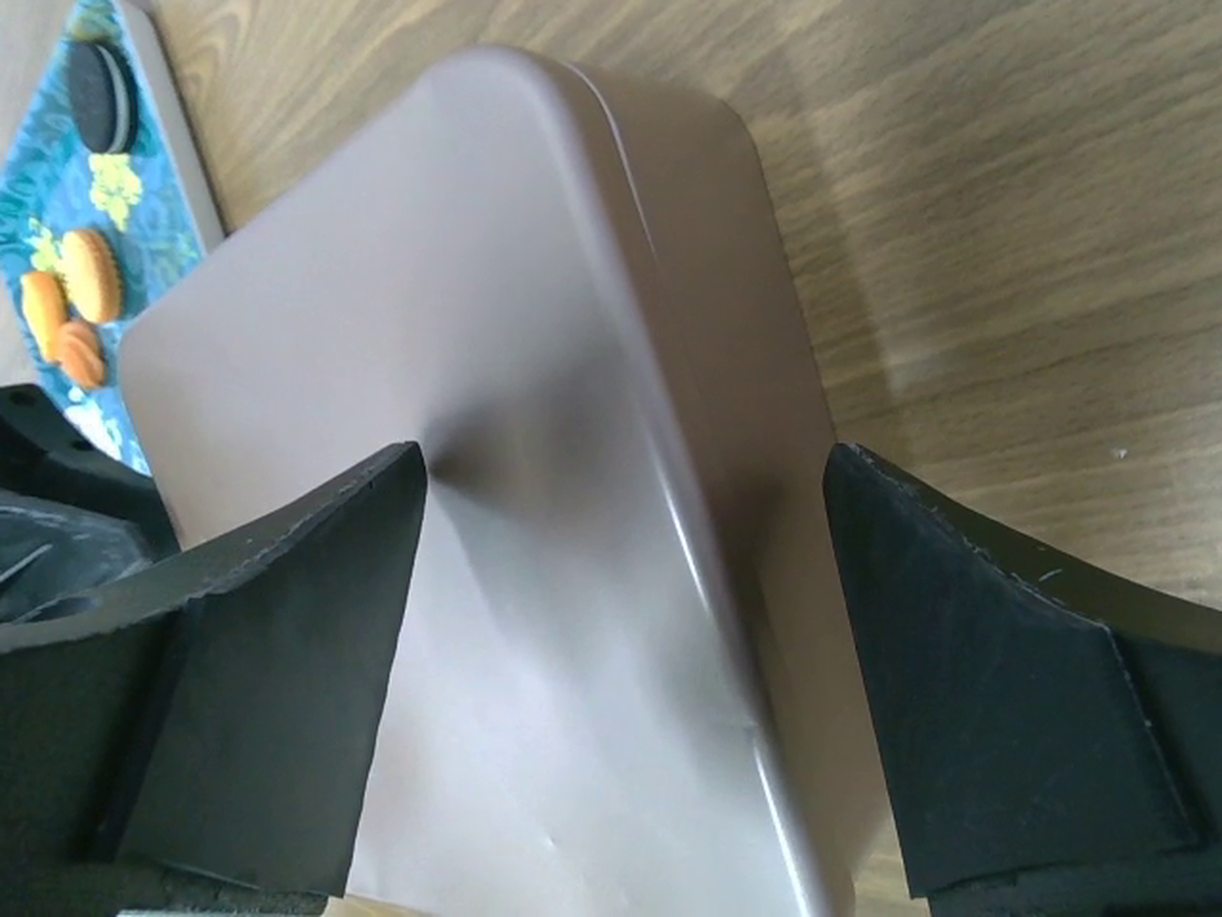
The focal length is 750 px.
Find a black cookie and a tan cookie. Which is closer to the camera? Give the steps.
Black cookie: pixel (100, 81), depth ≈ 33.5 cm
Tan cookie: pixel (90, 272), depth ≈ 37.6 cm
Comparison: 33.5 < 37.6
Answer: black cookie
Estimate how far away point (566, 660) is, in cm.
14.6
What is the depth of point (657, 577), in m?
0.129
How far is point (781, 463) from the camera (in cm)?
14.8
